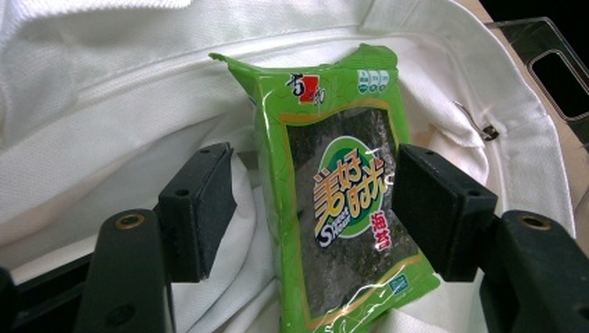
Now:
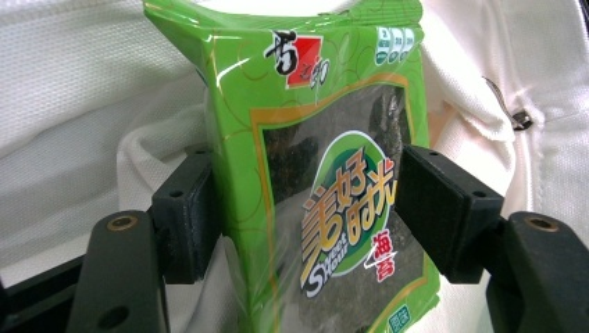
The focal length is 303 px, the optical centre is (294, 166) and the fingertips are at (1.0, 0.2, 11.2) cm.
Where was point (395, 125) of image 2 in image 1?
[382, 136]
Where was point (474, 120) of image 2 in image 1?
[450, 133]
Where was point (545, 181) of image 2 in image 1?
[513, 176]
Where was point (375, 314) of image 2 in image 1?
[378, 275]
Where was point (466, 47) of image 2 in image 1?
[440, 82]
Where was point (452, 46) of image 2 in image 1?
[426, 81]
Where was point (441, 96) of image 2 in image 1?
[424, 119]
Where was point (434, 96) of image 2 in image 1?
[419, 120]
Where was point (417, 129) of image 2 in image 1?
[401, 140]
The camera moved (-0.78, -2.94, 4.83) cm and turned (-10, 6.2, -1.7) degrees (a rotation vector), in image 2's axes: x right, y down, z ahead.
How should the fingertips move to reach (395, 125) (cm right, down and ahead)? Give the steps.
In image 1: (382, 136)
Lens distortion: small
Corrected for the turn = (382, 136) rotated by (10, -6.2, 1.7) degrees = (351, 85)
Parallax in x = 351 - 395 = -44 px
Pixels from centre = 351 - 294 = 57 px
Depth = (focal length * move right - pixels from centre * move ahead) / parallax = (303 * (-0.78) - 57 * 4.83) / (-44) = (-236.34 - 275.31) / (-44) = -511.65 / (-44) = 11.6 cm
Right of the camera = (x - centre x) * depth / focal length = (395 - 294) * 11.6 / 303 = 3.9 cm
Down from the camera = (y - centre y) * depth / focal length = (125 - 166) * 11.6 / 303 = -1.6 cm
Offset = (right, down, depth) - fingertips = (3.9, -1.6, 11.6) - (1.0, 0.2, 11.2) = (2.9, -1.8, 0.4) cm
If I closed now, would that point be between the fingertips? maybe
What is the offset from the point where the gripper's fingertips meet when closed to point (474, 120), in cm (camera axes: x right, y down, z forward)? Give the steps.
In image 1: (450, 133)
Lens distortion: small
Corrected for the turn = (450, 133) rotated by (10, -6.2, 1.7) degrees = (416, 85)
Parallax in x = 416 - 474 = -58 px
Pixels from centre = 416 - 294 = 122 px
Depth = (focal length * move right - pixels from centre * move ahead) / parallax = (303 * (-0.78) - 122 * 4.83) / (-58) = (-236.34 - 589.26) / (-58) = -825.6 / (-58) = 14.2 cm
Right of the camera = (x - centre x) * depth / focal length = (474 - 294) * 14.2 / 303 = 8.4 cm
Down from the camera = (y - centre y) * depth / focal length = (120 - 166) * 14.2 / 303 = -2.2 cm
Offset = (right, down, depth) - fingertips = (8.4, -2.2, 14.2) - (1.0, 0.2, 11.2) = (7.4, -2.4, 3.0) cm
If I closed now, would that point be between the fingertips? no
